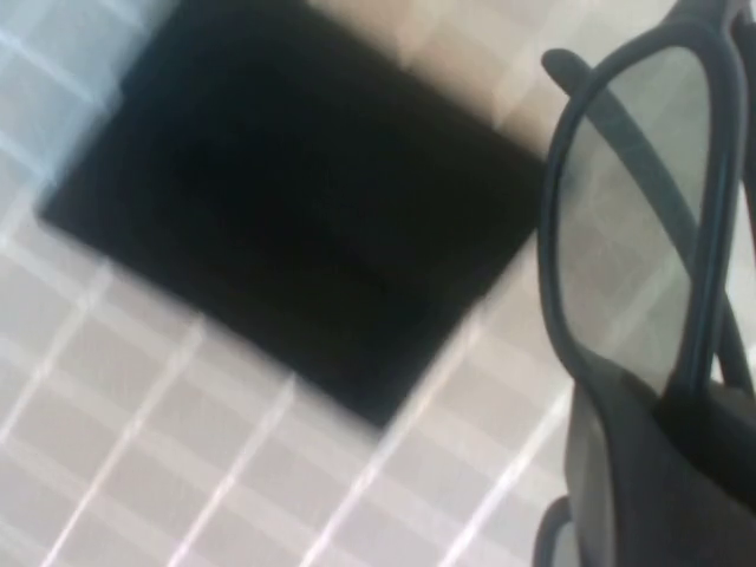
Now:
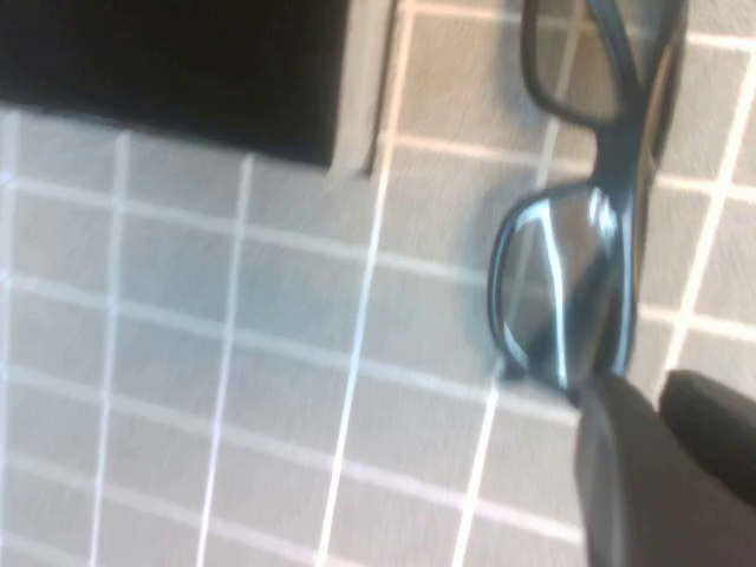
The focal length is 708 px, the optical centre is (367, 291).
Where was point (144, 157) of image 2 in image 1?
[209, 328]
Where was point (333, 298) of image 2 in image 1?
[321, 495]
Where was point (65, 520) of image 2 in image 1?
out of view
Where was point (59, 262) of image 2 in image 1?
[92, 375]
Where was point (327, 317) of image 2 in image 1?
[310, 507]
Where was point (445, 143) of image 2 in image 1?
[453, 422]
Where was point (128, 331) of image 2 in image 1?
[132, 452]
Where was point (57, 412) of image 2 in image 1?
[34, 493]
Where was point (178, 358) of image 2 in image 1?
[169, 491]
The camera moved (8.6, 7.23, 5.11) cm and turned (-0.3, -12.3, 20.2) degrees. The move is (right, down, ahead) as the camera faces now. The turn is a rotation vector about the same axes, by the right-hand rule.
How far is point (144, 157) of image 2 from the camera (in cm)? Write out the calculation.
In image 1: (209, 328)
Lens distortion: small
Without the rotation = (209, 328) rotated by (0.3, 12.3, -20.2) degrees = (382, 348)
Parallax in x = 382 - 144 = 238 px
Pixels from centre = 382 - 367 = 15 px
Depth = (focal length × move right - pixels from centre × move ahead) / parallax = (708 × 8.6 - 15 × 5.11) / 238 = (6088.8 - 76.65) / 238 = 6012.15 / 238 = 25.3 cm
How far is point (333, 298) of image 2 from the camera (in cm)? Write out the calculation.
In image 1: (321, 495)
Lens distortion: small
Without the rotation = (321, 495) rotated by (0.3, 12.3, -20.2) degrees = (545, 472)
Parallax in x = 545 - 333 = 212 px
Pixels from centre = 545 - 367 = 178 px
Depth = (focal length × move right - pixels from centre × move ahead) / parallax = (708 × 8.6 - 178 × 5.11) / 212 = (6088.8 - 909.58) / 212 = 5179.22 / 212 = 24.4 cm
